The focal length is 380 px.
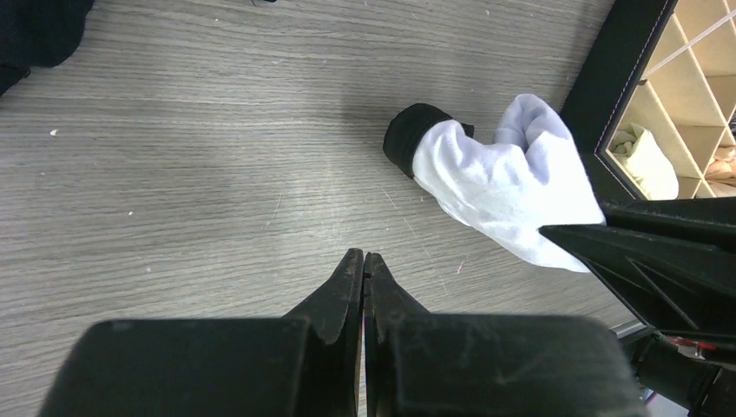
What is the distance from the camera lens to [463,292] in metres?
0.305

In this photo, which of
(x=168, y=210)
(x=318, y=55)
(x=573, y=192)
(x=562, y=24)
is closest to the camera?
(x=573, y=192)

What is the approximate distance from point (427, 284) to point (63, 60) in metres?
0.244

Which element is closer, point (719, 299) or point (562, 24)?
point (719, 299)

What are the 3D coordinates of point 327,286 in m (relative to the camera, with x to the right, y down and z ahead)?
(-0.011, 0.021, 0.103)

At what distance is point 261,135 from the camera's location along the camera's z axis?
0.667 ft

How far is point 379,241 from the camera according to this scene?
0.255 meters

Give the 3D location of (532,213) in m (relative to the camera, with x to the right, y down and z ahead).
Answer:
(0.073, 0.001, 0.166)

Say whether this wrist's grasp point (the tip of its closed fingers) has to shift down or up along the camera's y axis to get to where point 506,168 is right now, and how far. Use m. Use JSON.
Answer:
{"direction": "up", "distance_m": 0.035}

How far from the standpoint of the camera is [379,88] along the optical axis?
231 millimetres

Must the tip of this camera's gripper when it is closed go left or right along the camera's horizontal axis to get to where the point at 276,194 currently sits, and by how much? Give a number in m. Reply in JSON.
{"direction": "left", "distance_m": 0.050}

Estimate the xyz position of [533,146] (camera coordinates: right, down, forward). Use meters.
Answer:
(0.068, -0.027, 0.154)

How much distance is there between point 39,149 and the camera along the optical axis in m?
0.160

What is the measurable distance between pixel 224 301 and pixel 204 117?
10.2 cm

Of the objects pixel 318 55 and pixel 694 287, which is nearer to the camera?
pixel 694 287

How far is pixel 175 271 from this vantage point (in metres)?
0.197

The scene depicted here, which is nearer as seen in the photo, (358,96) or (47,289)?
(47,289)

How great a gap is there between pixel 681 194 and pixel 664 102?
0.093 metres

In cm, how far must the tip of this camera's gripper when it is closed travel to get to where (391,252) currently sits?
11.4

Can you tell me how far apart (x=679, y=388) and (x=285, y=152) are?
1.670 feet

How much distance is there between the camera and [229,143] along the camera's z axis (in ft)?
0.644

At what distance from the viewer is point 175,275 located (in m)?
0.197

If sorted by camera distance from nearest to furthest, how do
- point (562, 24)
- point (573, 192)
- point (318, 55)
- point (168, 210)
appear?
1. point (573, 192)
2. point (168, 210)
3. point (318, 55)
4. point (562, 24)

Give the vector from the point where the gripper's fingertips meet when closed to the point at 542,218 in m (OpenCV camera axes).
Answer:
(0.082, -0.014, 0.020)

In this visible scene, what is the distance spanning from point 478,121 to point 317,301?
224 mm

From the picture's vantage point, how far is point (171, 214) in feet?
0.624

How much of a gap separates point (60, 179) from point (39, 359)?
87mm
